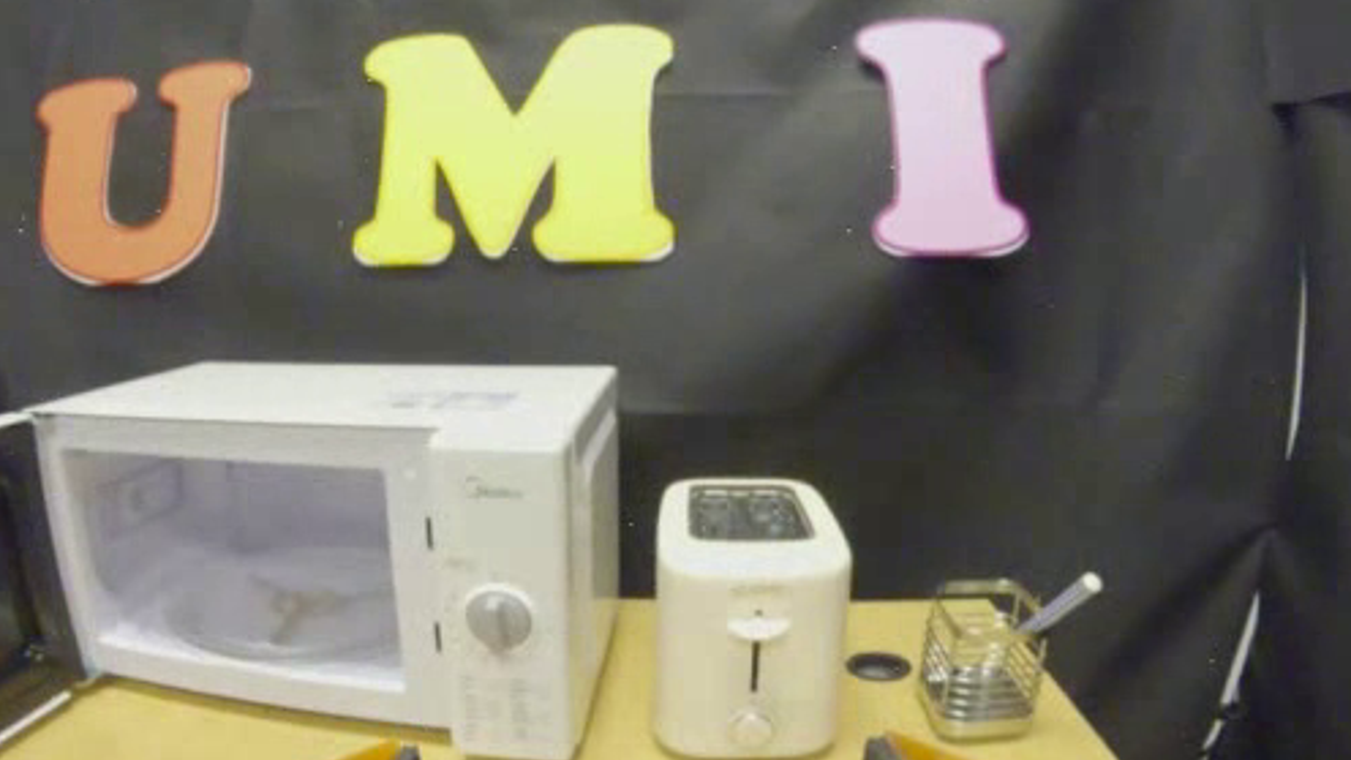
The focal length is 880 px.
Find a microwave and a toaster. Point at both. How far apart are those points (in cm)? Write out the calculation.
Microwave: pixel (300, 535), depth ≈ 89.2 cm
Toaster: pixel (747, 527), depth ≈ 63.8 cm
Gap in the image plane ≈ 43.3 cm
Depth gap = 89.2 − 63.8 = 25.4 cm
Distance = √(gap in the image plane² + depth gap²) = √(43.3² + 25.4²) = 50.2 cm
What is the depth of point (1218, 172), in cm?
79.8
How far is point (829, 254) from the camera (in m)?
0.913
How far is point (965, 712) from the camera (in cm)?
57.9
